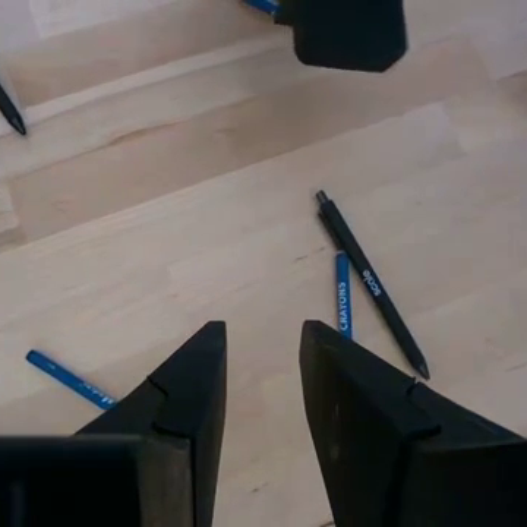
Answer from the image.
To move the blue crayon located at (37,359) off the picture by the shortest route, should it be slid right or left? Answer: Left
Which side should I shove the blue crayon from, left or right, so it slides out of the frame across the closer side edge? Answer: Right
